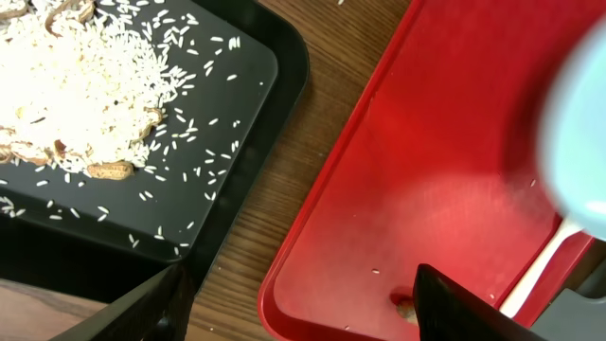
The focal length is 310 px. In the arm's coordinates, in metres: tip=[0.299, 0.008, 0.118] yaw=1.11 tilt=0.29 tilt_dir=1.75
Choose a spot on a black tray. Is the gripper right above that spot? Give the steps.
Black tray: at (74, 259)
Where the gripper would land: (263, 181)
Offset right in the picture: about -0.117 m
Offset up in the picture: about -0.047 m
Picture right, in the arm's axes = (cos(yaw), sin(yaw)) = (cos(1.11), sin(1.11)) = (0.445, 0.896)
Picture up, in the arm's axes = (-sin(yaw), cos(yaw)) = (-0.896, 0.445)
Move = offset right * picture right + offset up * picture up = -0.117 * (0.445, 0.896) + (-0.047) * (-0.896, 0.445) = (-0.010, -0.126) m
Goal = tip + move = (0.299, 0.008) + (-0.010, -0.126) = (0.289, -0.118) m
Length of the move = sqrt((-0.010)^2 + (-0.126)^2) = 0.126 m
Lined up (within 0.02 m)? 0.126 >= 0.02, so no
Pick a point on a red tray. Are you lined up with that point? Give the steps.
Red tray: at (423, 197)
Where the gripper would land: (263, 181)
Offset right in the picture: about 0.136 m
Offset up in the picture: about -0.033 m
Picture right, in the arm's axes = (cos(yaw), sin(yaw)) = (cos(1.11), sin(1.11)) = (0.445, 0.896)
Picture up, in the arm's axes = (-sin(yaw), cos(yaw)) = (-0.896, 0.445)
Move = offset right * picture right + offset up * picture up = 0.136 * (0.445, 0.896) + (-0.033) * (-0.896, 0.445) = (0.090, 0.107) m
Goal = tip + move = (0.299, 0.008) + (0.090, 0.107) = (0.389, 0.115) m
Length of the move = sqrt(0.090^2 + 0.107^2) = 0.140 m
Lined up (within 0.02 m)? 0.140 >= 0.02, so no
